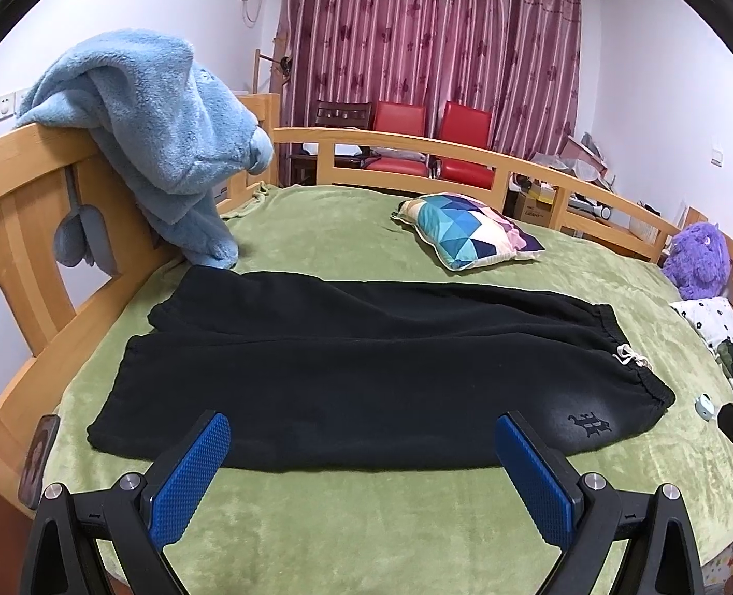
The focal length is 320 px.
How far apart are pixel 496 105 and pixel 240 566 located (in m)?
2.715

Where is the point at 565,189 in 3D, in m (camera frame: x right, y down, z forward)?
(0.775, -0.440, 1.028)

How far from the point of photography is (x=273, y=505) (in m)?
0.262

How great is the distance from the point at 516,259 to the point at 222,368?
0.770 meters

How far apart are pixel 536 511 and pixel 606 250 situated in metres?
1.433

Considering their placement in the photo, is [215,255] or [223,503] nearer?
[223,503]

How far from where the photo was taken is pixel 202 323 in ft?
1.571

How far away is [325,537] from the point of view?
0.240 metres

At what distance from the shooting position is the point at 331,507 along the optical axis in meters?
0.269

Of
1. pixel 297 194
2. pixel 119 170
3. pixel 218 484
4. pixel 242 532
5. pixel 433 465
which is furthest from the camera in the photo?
pixel 297 194

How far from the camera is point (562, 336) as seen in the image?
0.491 metres

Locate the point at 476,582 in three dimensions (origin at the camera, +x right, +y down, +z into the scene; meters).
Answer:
(0.109, 0.273, 0.202)

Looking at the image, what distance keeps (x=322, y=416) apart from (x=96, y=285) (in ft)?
1.774

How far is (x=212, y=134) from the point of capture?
1.501 feet

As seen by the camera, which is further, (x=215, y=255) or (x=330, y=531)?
(x=215, y=255)

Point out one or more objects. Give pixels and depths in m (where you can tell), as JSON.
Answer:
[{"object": "green bedspread", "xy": [346, 522], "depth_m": 0.257}, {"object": "white drawstring", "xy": [631, 356], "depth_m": 0.481}, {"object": "wooden bed rail", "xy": [15, 207]}, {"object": "blue plush blanket", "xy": [159, 129], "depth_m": 0.340}]

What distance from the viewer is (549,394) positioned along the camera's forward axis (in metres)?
0.414

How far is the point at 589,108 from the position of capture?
185.2 centimetres
